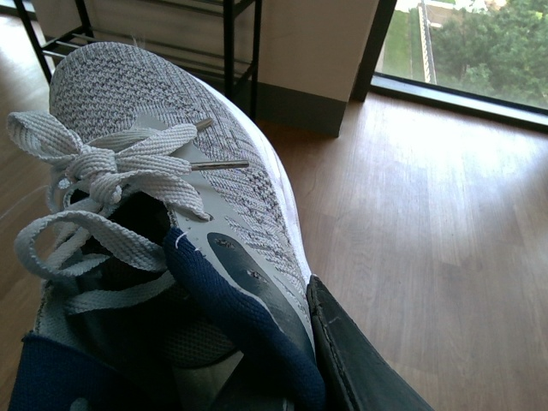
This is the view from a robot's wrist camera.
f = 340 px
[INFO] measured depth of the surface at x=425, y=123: 118.6 centimeters.
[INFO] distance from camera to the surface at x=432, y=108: 128.6 centimeters.
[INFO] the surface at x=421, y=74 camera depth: 131.2 centimeters.
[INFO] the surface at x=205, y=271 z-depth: 6.6 centimeters.
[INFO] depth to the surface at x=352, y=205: 83.4 centimeters.
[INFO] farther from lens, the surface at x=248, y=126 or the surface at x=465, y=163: The surface at x=465, y=163.
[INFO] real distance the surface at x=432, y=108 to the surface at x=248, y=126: 133.3 centimeters.
